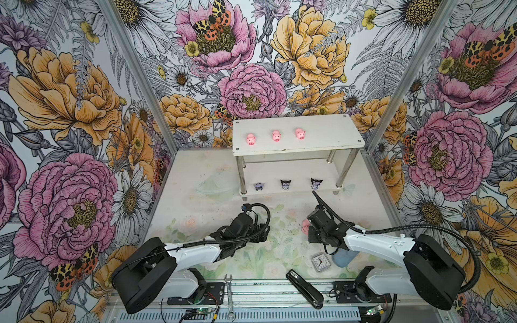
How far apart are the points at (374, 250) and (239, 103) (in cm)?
84.4
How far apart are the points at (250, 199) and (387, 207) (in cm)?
68.0
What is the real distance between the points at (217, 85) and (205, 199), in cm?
55.3
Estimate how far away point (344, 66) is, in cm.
91.1
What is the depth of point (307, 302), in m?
0.740
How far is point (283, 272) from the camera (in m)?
0.804
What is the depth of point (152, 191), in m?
1.020
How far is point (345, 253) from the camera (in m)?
0.819
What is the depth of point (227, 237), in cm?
68.5
